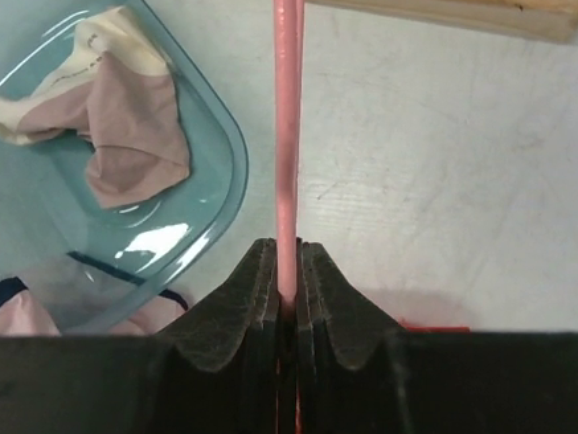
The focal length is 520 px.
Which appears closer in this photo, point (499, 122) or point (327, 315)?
point (327, 315)

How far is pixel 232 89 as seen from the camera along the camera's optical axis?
0.489 meters

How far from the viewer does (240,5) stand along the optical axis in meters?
0.496

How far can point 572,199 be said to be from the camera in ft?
1.333

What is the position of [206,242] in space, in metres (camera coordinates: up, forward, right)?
(-0.019, 0.392, -0.061)

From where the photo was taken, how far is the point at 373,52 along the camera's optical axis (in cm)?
45.8

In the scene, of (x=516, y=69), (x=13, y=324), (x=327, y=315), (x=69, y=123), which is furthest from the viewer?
(x=69, y=123)

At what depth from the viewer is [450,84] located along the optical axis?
438 mm

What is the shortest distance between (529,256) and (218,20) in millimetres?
354

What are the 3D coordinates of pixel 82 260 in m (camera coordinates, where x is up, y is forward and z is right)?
(-0.041, 0.507, -0.200)

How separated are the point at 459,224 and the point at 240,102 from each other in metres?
0.225

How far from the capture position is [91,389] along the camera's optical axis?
0.031m

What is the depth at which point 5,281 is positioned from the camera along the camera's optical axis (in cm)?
38.8

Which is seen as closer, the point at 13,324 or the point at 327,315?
the point at 327,315

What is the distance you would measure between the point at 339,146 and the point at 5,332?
304mm

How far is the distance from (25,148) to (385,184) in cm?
37.5

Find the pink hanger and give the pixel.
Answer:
(287, 60)

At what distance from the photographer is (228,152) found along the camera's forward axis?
1.583 ft
